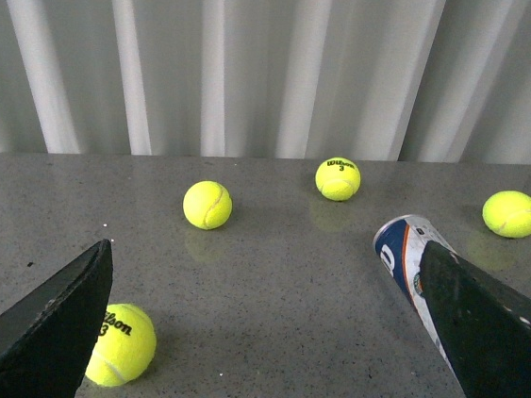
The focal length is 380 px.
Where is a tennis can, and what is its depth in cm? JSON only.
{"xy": [402, 249], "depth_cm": 38.2}
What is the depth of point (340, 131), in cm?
71.2
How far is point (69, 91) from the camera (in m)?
0.641
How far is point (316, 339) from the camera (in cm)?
38.5
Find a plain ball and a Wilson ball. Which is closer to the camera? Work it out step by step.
Plain ball: pixel (207, 205), depth ≈ 49.6 cm
Wilson ball: pixel (121, 344), depth ≈ 30.9 cm
Depths: 30.9 < 49.6
Answer: Wilson ball
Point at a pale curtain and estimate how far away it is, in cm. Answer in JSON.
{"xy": [210, 41], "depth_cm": 60.5}
